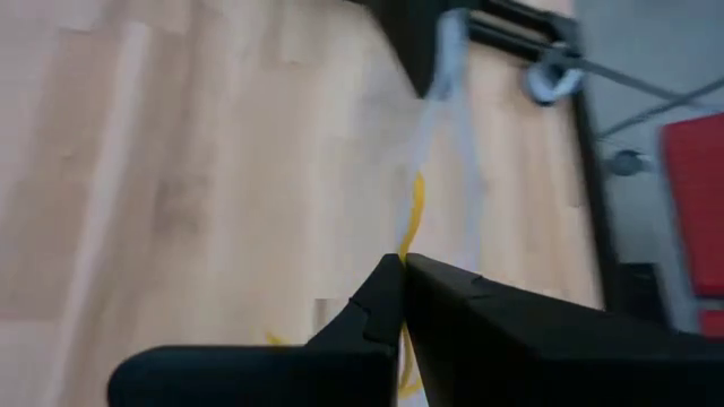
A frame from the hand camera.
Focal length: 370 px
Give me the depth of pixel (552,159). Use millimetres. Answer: 476 millimetres or so.
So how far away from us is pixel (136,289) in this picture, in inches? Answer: 10.6 inches.
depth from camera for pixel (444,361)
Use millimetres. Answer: Estimated at 70 millimetres.
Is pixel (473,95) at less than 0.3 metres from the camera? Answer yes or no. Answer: no
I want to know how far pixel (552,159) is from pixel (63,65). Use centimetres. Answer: 52.3 centimetres
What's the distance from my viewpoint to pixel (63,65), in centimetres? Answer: That's 28.8 centimetres.
